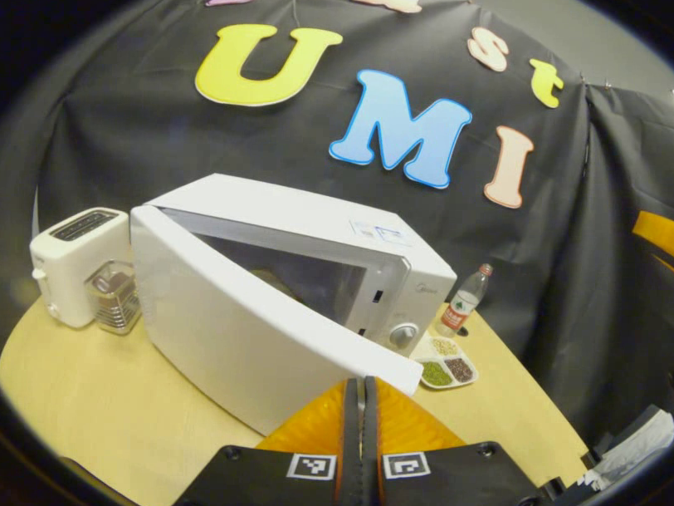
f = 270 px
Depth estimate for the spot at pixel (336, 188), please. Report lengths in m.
0.664m
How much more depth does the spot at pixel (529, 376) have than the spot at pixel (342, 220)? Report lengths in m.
0.078m
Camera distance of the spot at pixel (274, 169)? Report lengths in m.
0.608m
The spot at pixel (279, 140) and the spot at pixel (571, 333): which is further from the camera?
the spot at pixel (571, 333)
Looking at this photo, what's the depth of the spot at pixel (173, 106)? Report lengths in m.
0.465m
